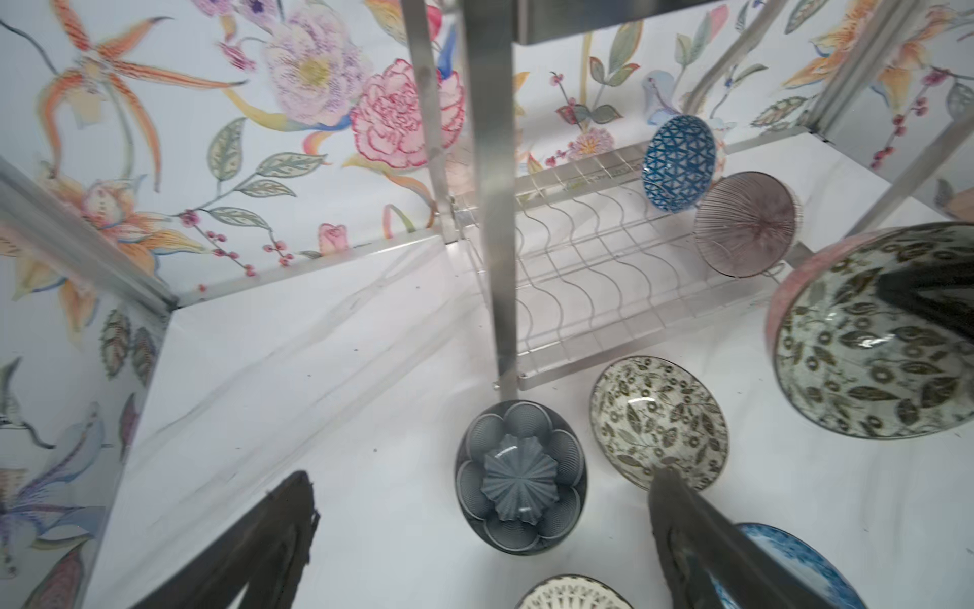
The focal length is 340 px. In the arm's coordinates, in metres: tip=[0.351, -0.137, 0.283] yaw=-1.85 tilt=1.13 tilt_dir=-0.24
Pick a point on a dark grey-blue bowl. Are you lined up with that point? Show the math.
Dark grey-blue bowl: at (518, 478)
Going straight down, the gripper lands at: (503, 549)
Error right in the image: about 0.016 m
Error up in the image: about 0.056 m
Image right, in the arm's axes = (cos(yaw), sin(yaw)) = (cos(-1.85), sin(-1.85)) = (-0.276, -0.961)
Image up, in the arm's axes = (-sin(yaw), cos(yaw)) = (0.961, -0.276)
Move = error right * image right + error up * image up = 0.016 * (-0.276, -0.961) + 0.056 * (0.961, -0.276) = (0.049, -0.031) m
Target = tip + move = (0.351, -0.137) + (0.049, -0.031) = (0.400, -0.168) m
Length of the move = sqrt(0.049^2 + (-0.031)^2) = 0.058 m
Lined up (within 0.02 m)? 0.058 >= 0.02, so no
